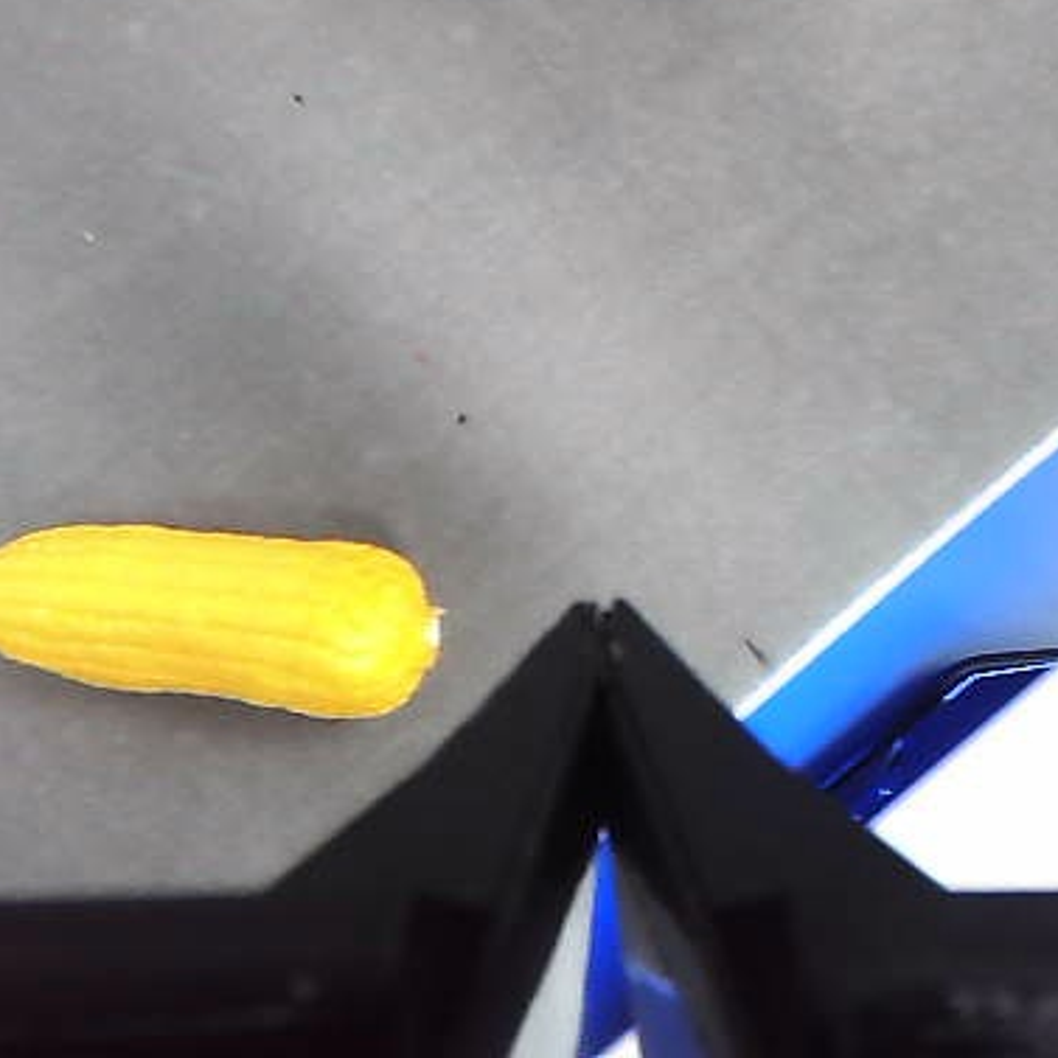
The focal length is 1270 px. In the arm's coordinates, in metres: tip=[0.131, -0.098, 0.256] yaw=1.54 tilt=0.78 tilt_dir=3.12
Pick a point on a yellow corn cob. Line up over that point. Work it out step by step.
Yellow corn cob: at (326, 630)
Spot straight below the gripper: (611, 871)
Error right in the picture ≈ -0.074 m
Error up in the picture ≈ 0.056 m
Picture right, in the arm's axes = (cos(yaw), sin(yaw)) = (cos(1.54), sin(1.54)) = (0.031, 1.000)
Picture up, in the arm's axes = (-sin(yaw), cos(yaw)) = (-1.000, 0.031)
Move = error right × picture right + error up × picture up = -0.074 × (0.031, 1.000) + 0.056 × (-1.000, 0.031) = (-0.058, -0.072) m
Goal = tip + move = (0.131, -0.098) + (-0.058, -0.072) = (0.073, -0.170) m
Distance to move = √((-0.058)² + (-0.072)²) = 0.092 m
Lined up before the move (within 0.02 m)? 0.092 ≥ 0.02, so no
